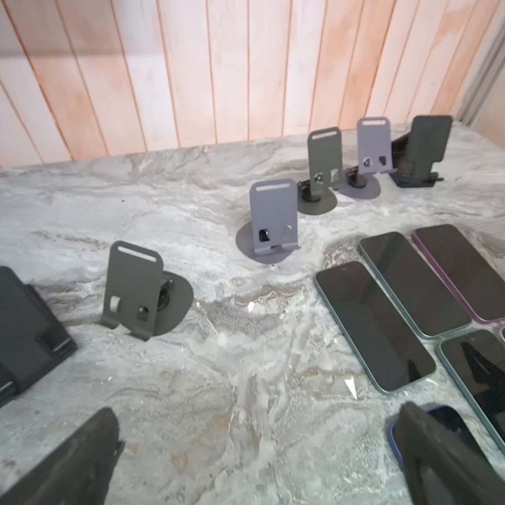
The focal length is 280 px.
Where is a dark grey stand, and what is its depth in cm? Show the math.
Position in the image: (148, 295)
Edge pixels: (106, 281), (188, 309)
Size in the image = √((188 − 106)² + (309 − 281)²) = 87 px
True size ≈ 9.0 cm
Distance = focal length × true size / size in the image = 280 × 9.0 / 87 = 29.0 cm
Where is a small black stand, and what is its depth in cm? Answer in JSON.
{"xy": [417, 150], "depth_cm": 46.2}
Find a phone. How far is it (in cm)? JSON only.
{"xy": [395, 358], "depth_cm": 29.4}
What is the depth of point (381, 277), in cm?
36.4
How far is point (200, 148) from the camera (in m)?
0.559
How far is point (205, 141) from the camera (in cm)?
57.1
